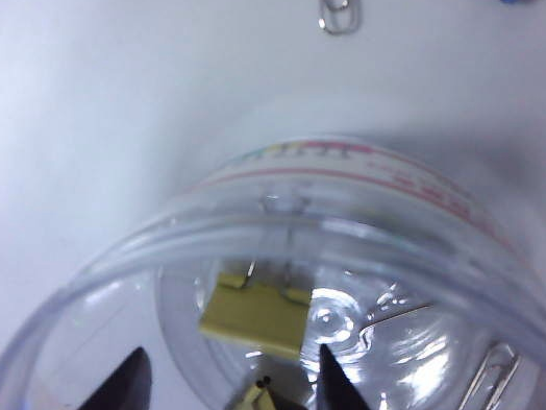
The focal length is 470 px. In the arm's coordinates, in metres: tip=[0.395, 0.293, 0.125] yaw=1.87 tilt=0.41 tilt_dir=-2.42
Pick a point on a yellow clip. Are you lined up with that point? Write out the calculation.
Yellow clip: pixel (255, 314)
Where the gripper would land: (254, 317)
Error right in the picture ≈ 0.000 m
Error up in the picture ≈ -0.001 m
Picture right, in the arm's axes = (cos(yaw), sin(yaw)) = (cos(1.87), sin(1.87)) = (-0.295, 0.956)
Picture up, in the arm's axes = (-sin(yaw), cos(yaw)) = (-0.956, -0.295)
Move = error right × picture right + error up × picture up = 0.000 × (-0.295, 0.956) + (-0.001) × (-0.956, -0.295) = (0.001, 0.000) m
Target = tip + move = (0.395, 0.293) + (0.001, 0.000) = (0.396, 0.293) m
Distance to move = √(0.001² + 0.000²) = 0.001 m
Lined up (within 0.02 m)? 0.001 < 0.02, so yes
